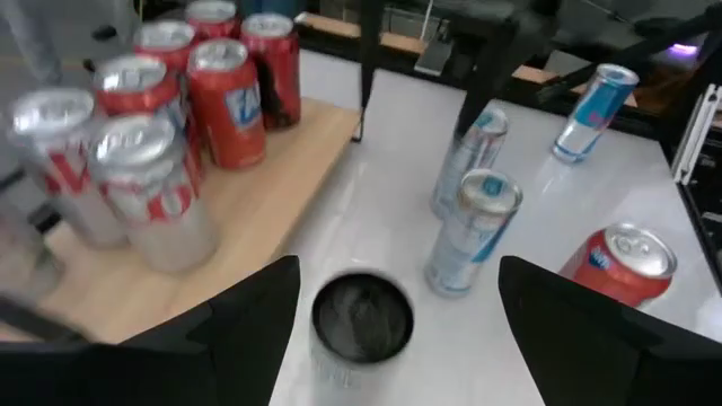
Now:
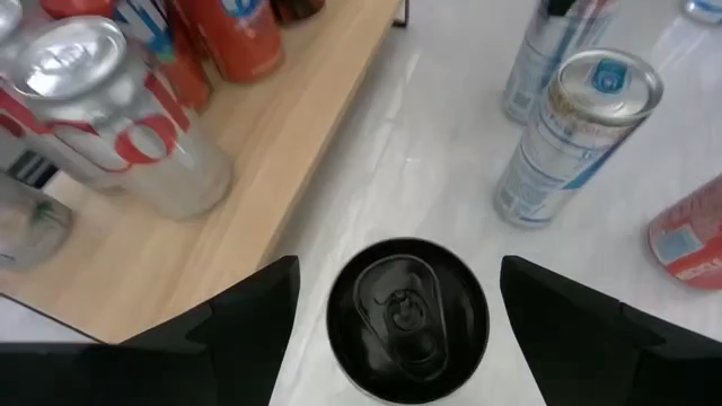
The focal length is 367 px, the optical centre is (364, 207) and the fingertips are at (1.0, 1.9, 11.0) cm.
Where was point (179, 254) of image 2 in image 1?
[164, 302]
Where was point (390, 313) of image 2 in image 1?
[354, 311]
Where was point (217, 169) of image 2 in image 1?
[209, 233]
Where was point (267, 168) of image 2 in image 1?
[247, 236]
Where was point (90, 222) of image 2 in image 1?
[81, 273]
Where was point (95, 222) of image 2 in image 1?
[85, 273]
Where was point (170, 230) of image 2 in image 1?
[158, 282]
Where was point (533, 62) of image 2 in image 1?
[451, 176]
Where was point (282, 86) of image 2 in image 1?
[262, 175]
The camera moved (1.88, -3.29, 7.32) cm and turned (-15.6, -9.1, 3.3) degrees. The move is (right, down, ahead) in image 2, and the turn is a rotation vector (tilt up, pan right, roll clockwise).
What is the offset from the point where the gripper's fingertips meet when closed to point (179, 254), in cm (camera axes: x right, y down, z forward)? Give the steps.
Same point in image 1: (164, 302)
Lens distortion: small
Without the rotation = (164, 302) rotated by (15.6, 9.1, -3.3) degrees = (242, 206)
Shift in x = 242 - 179 = 63 px
Pixels from centre = 242 - 364 = -122 px
Depth = (focal length × move right - pixels from centre × move ahead) / shift = (367 × 1.88 - (-122) × 7.32) / 63 = (689.96 - (-893.04)) / 63 = 1583 / 63 = 25.1 cm
Right of the camera = (x - centre x) × depth / focal length = (179 - 364) × 25.1 / 367 = -12.7 cm
Down from the camera = (y - centre y) × depth / focal length = (254 - 207) × 25.1 / 367 = 3.2 cm
Offset = (right, down, depth) - fingertips = (-12.7, 3.2, 25.1) - (1.0, 1.9, 11.0) = (-13.7, 1.3, 14.1) cm
Between the fingers? no
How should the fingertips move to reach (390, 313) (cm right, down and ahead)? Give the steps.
Same point in image 1: (354, 311)
Lens distortion: small
Without the rotation = (354, 311) rotated by (15.6, 9.1, -3.3) degrees = (415, 207)
Shift in y = 207 - 313 = -106 px
Pixels from centre = 207 - 207 = 0 px
Depth = (focal length × move down - pixels from centre × move ahead) / shift = (367 × (-3.29) - 0 × 7.32) / (-106) = (-1207.43 - 0) / (-106) = -1207.43 / (-106) = 11.4 cm
Right of the camera = (x - centre x) × depth / focal length = (390 - 364) × 11.4 / 367 = 0.8 cm
Down from the camera = (y - centre y) × depth / focal length = (313 - 207) × 11.4 / 367 = 3.3 cm
Offset = (right, down, depth) - fingertips = (0.8, 3.3, 11.4) - (1.0, 1.9, 11.0) = (-0.2, 1.4, 0.4) cm
Between the fingers? maybe
